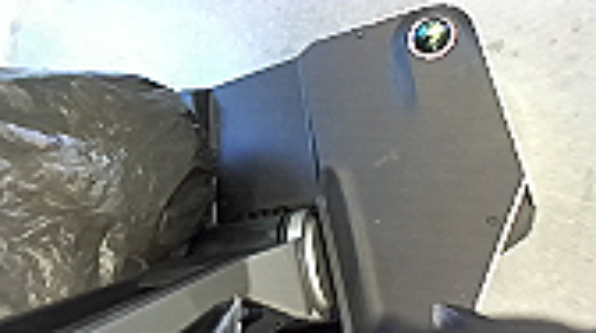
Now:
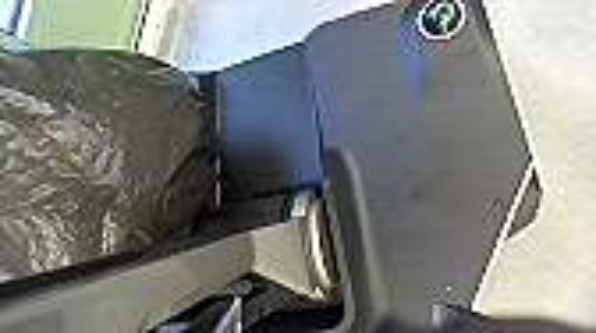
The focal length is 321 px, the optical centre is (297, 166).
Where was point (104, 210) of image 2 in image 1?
[101, 239]
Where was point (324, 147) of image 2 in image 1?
[320, 165]
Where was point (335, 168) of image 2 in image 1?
[330, 188]
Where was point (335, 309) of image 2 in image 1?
[332, 327]
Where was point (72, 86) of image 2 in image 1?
[68, 115]
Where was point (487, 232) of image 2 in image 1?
[482, 250]
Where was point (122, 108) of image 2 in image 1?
[118, 134]
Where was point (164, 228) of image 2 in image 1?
[161, 250]
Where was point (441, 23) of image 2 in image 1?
[431, 40]
